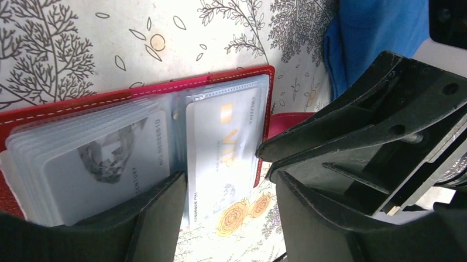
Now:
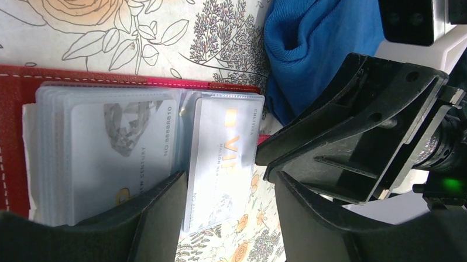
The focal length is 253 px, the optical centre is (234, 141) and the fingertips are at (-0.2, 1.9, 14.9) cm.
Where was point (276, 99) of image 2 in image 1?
[334, 44]
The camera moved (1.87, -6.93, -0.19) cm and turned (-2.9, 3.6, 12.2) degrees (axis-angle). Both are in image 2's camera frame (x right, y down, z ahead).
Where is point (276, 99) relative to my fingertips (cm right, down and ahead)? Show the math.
In image 1: (334, 44)
Lens distortion: small
Corrected for the turn = (334, 44) rotated by (2.9, -3.6, -12.2) degrees = (294, 14)
Disparity in y = 14 − 99 = -85 px
Pixels from centre = 14 − 141 = -127 px
Depth = (focal length × move down − pixels from centre × move ahead) ÷ disparity = (253 × (-6.93) − (-127) × (-0.19)) ÷ (-85) = (-1753.29 − 24.13) ÷ (-85) = -1777.42 ÷ (-85) = 20.9 cm
Right of the camera = (x − centre x) × depth ÷ focal length = (276 − 234) × 20.9 ÷ 253 = 3.5 cm
Down from the camera = (y − centre y) × depth ÷ focal length = (99 − 141) × 20.9 ÷ 253 = -3.5 cm
Offset = (right, down, depth) − fingertips = (3.5, -3.5, 20.9) − (-0.2, 1.9, 14.9) = (3.7, -5.4, 6.0) cm
Would the fingertips close on that exact spot? no
